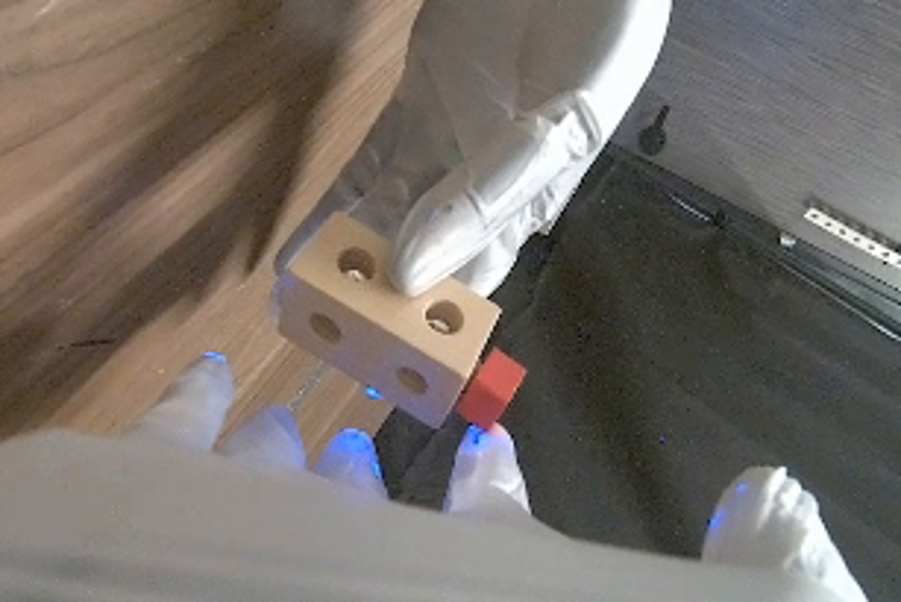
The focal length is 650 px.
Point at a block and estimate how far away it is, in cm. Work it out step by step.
Position in the image: (397, 339)
Opposite edges: (295, 262), (470, 370)
Span in pixels = √((470 - 295)² + (370 - 262)²) = 206 px
Real span ≈ 6.0 cm
Distance = focal length · real span / span in pixels = 650 · 6.0 / 206 = 18.9 cm
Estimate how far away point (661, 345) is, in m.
0.934
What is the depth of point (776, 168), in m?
2.071
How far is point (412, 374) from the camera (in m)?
0.205
